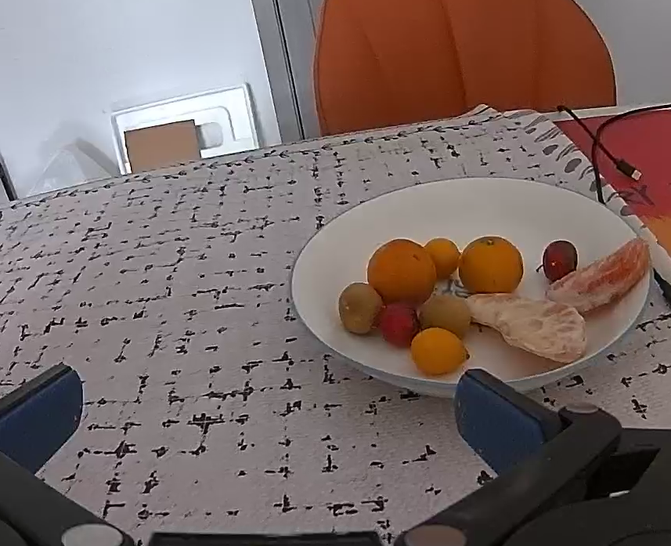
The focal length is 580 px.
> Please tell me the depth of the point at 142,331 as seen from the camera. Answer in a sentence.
The point at 142,331 appears at a camera distance of 0.376 meters.
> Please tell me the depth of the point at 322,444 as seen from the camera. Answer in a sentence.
The camera sees the point at 322,444 at a depth of 0.276 meters.
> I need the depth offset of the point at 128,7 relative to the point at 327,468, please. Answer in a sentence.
How much farther the point at 128,7 is than the point at 327,468 from the camera: 1.343 meters.
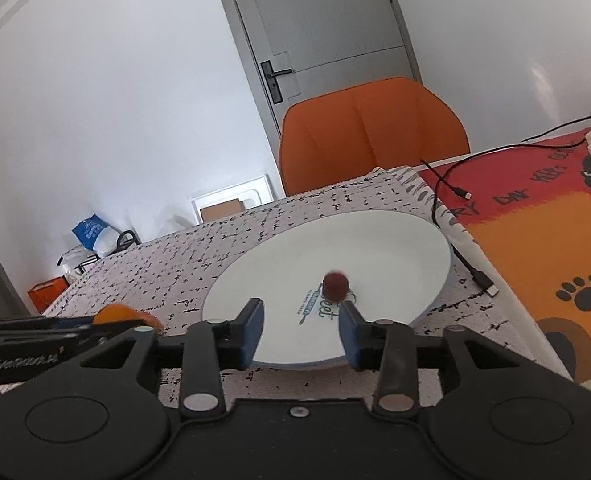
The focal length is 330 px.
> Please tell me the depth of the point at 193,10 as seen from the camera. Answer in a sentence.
The point at 193,10 appears at a camera distance of 1.421 meters.
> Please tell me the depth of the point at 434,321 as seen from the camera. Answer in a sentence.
The camera sees the point at 434,321 at a depth of 0.221 meters.
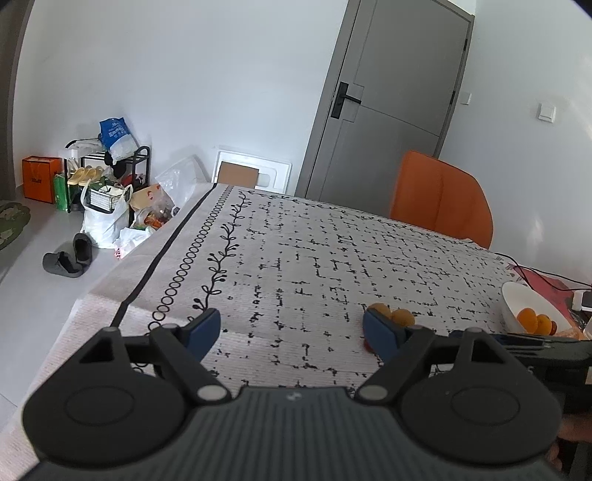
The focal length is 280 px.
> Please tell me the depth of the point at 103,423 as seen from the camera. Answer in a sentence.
The point at 103,423 appears at a camera distance of 0.040 meters.
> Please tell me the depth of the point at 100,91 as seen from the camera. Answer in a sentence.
The camera sees the point at 100,91 at a depth of 1.312 meters.
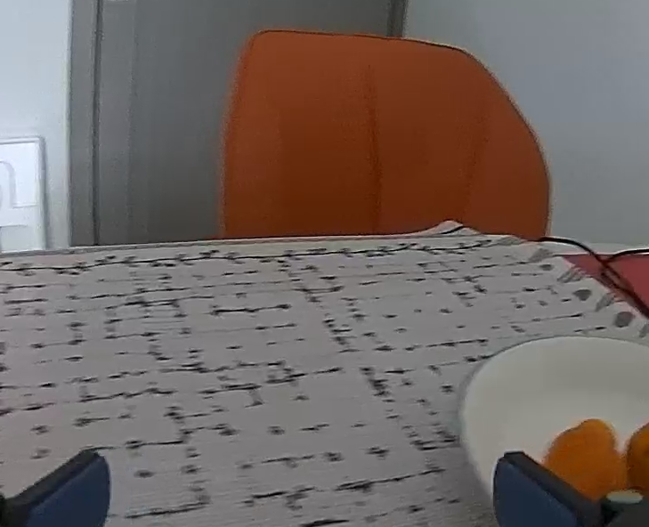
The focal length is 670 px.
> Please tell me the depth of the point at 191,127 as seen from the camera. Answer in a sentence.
The point at 191,127 appears at a camera distance of 1.675 meters.
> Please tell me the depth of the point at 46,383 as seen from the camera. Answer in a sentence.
The camera sees the point at 46,383 at a depth of 0.320 meters.
